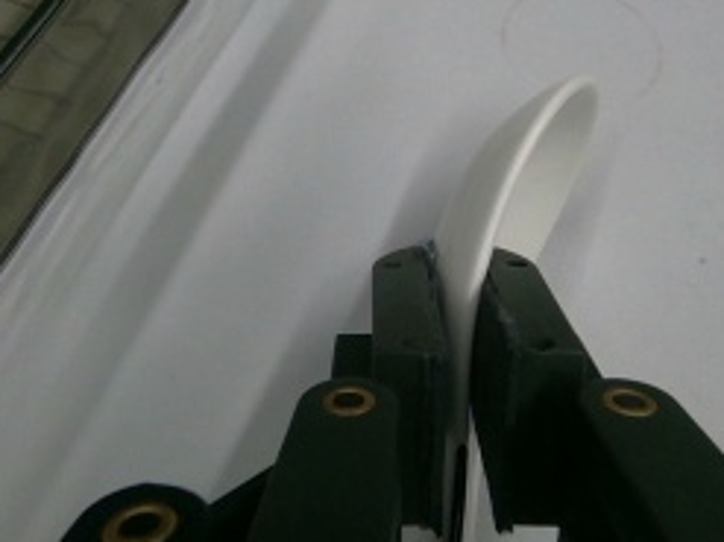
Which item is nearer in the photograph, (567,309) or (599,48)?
(567,309)

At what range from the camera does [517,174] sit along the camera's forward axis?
0.097 meters

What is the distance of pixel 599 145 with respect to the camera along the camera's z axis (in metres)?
0.139

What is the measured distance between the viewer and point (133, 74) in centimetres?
14.6

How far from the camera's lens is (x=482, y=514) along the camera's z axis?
0.094 m

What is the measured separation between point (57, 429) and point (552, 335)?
0.297ft

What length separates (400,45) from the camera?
0.493 feet

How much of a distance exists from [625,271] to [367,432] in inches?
3.30

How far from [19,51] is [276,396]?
0.247ft

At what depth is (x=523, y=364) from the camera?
72 millimetres

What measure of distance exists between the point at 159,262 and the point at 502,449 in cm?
8.2

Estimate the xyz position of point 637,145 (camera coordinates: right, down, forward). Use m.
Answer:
(0.062, -0.028, 0.139)

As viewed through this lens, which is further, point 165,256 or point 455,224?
point 165,256

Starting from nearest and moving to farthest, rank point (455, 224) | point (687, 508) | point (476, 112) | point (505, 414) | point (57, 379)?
point (687, 508) < point (505, 414) < point (455, 224) < point (57, 379) < point (476, 112)

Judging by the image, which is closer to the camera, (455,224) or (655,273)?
(455,224)

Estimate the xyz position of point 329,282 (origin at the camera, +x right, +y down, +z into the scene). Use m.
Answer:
(-0.006, 0.002, 0.127)

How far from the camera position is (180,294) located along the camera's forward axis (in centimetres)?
12.6

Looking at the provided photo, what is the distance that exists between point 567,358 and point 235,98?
102 mm

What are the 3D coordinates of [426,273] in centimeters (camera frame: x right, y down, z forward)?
(1.0, 0.0, 9.3)

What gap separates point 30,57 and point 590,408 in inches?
4.28

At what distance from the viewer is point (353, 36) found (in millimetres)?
151

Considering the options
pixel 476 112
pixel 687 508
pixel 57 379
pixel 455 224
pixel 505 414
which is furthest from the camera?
pixel 476 112

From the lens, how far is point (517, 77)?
0.481 ft
